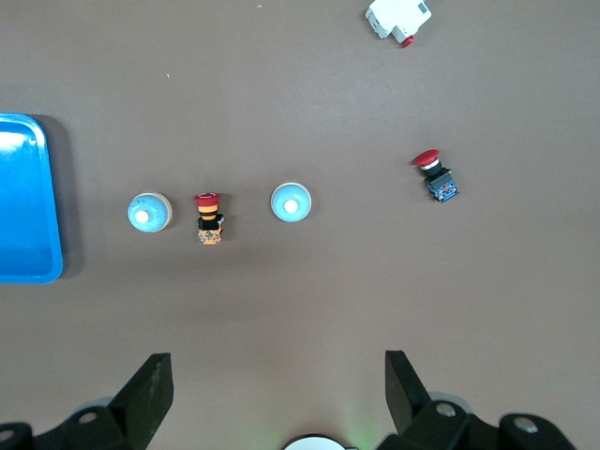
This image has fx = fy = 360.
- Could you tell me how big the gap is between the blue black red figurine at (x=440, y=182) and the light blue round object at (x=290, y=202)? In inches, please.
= 7
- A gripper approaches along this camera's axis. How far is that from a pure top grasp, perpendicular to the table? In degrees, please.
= 14
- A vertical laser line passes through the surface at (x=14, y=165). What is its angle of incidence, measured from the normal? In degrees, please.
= 1
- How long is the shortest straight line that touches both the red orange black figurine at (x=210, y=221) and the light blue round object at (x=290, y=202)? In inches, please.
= 3
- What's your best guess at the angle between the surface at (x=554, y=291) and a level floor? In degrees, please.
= 0
